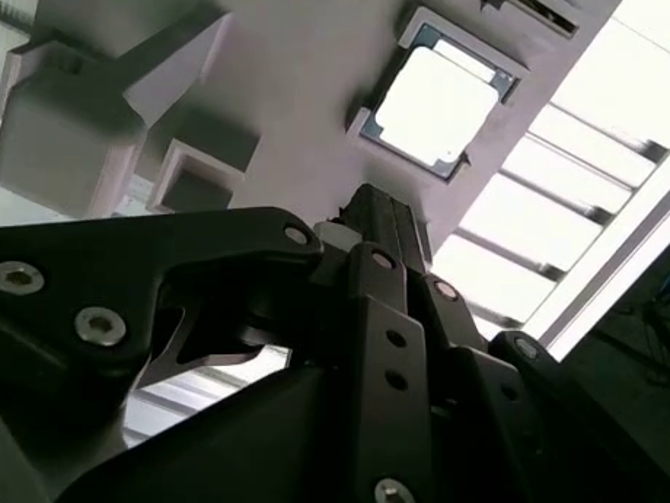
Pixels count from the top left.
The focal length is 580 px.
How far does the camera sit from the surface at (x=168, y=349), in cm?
9.9 centimetres
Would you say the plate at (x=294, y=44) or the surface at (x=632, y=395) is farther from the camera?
the surface at (x=632, y=395)
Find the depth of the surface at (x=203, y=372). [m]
0.364 metres
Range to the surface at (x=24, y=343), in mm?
68 millimetres
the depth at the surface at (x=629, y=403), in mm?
1474 millimetres
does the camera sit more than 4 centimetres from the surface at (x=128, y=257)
yes
